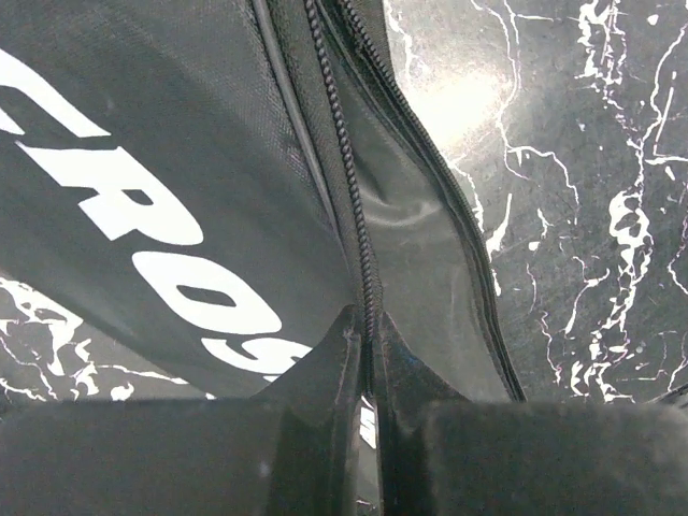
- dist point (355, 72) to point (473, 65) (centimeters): 6
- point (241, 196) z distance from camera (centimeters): 21
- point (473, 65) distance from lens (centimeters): 21
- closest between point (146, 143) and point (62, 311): point (146, 143)
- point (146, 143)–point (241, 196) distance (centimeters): 4
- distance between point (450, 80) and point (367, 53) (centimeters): 4
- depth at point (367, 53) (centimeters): 20
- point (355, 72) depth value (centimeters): 19
